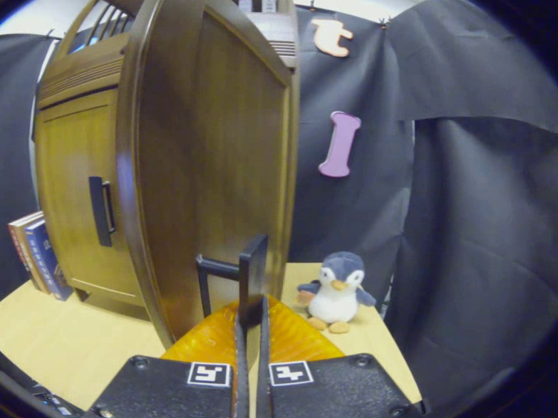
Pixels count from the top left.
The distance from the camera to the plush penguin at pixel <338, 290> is 47.6 cm.
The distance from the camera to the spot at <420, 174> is 80.4 cm.
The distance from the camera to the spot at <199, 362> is 6.8 cm.
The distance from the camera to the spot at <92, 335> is 32.6 cm.
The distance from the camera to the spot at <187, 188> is 12.3 cm.
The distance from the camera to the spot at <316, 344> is 8.5 cm.
